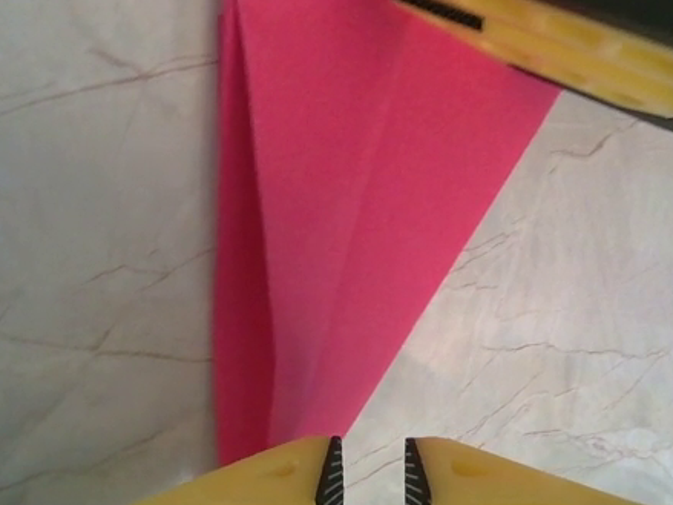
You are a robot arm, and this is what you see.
How far should I advance the hand so its fingertips are level with the pink paper @ <374, 135> in cm? Roughly is fine. Number only.
=> 4
Which way, up or down in its own camera frame, should the end effector shift to point directly at the pink paper @ <374, 135>?
=> up
